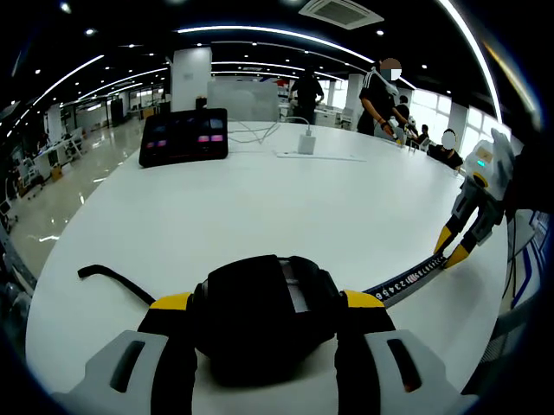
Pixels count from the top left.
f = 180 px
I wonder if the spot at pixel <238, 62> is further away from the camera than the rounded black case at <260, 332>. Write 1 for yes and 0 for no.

1

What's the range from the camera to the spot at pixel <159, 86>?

About 352.6 centimeters.

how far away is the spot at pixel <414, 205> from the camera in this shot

About 32.7 centimeters.

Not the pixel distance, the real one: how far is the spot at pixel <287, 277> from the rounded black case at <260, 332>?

About 2.7 centimeters.

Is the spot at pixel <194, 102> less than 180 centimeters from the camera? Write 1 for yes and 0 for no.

0

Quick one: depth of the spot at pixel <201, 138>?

About 40.3 centimeters.

